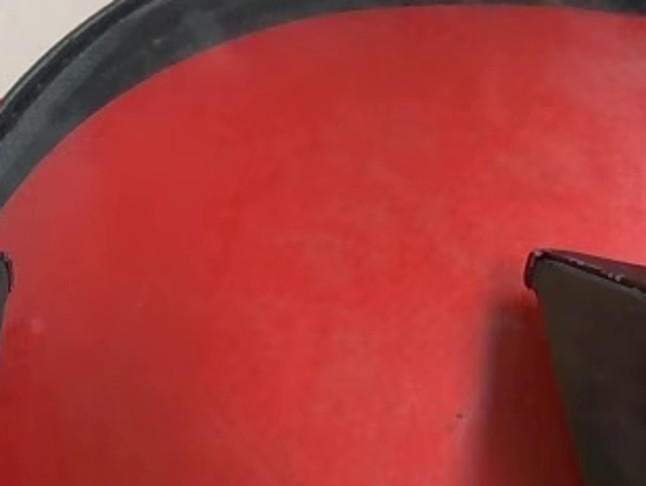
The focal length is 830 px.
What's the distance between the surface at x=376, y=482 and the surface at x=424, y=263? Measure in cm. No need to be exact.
They're about 3cm apart.
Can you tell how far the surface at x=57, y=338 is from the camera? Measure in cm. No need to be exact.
About 11cm from the camera.
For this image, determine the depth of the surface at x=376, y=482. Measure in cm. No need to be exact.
I'd say 10cm.
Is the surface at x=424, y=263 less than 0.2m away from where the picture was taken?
Yep.
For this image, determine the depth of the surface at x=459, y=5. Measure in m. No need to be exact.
0.15m or so.
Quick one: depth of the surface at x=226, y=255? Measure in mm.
About 119mm.
